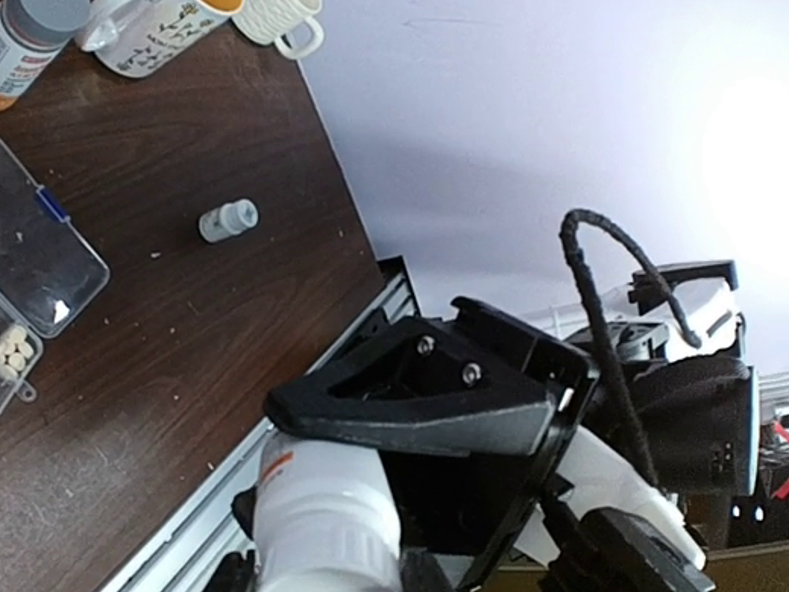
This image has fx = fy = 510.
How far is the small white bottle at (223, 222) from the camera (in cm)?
47.6
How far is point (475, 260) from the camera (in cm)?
73.0
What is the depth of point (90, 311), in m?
0.350
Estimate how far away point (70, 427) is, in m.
0.319
